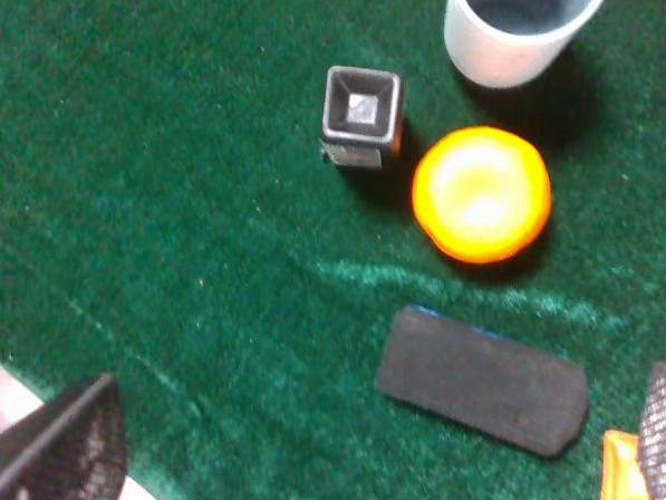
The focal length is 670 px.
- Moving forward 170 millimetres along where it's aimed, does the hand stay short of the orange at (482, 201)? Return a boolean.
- True
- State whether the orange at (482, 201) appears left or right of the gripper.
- Right.
